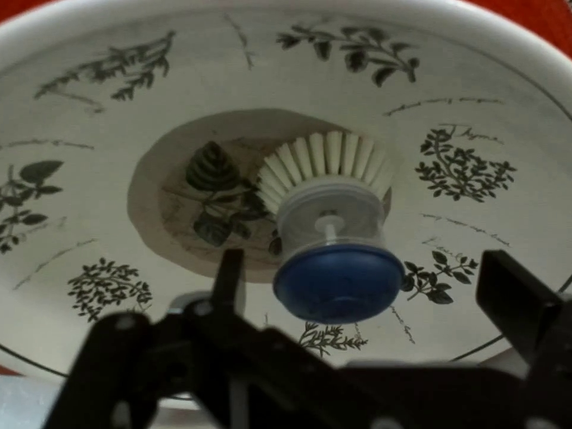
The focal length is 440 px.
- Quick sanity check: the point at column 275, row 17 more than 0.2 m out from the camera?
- no
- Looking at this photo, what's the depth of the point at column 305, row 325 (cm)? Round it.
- Looks like 33 cm.
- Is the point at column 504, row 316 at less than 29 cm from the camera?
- yes
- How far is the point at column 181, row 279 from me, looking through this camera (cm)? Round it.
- That's 30 cm.
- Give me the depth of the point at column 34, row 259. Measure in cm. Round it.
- Close to 24 cm.
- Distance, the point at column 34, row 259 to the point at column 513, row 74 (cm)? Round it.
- Looks like 25 cm.
